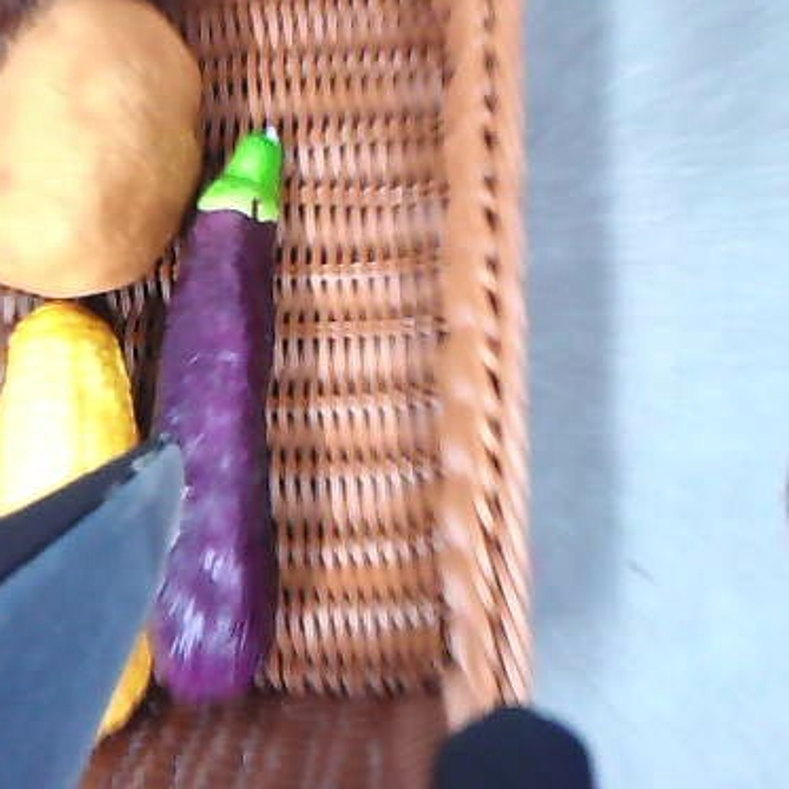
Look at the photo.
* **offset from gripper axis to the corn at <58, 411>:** left 12.6 cm, then down 6.2 cm
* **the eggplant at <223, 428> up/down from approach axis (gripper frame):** down 6.2 cm
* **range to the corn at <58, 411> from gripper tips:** 18.8 cm
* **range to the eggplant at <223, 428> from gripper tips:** 15.2 cm
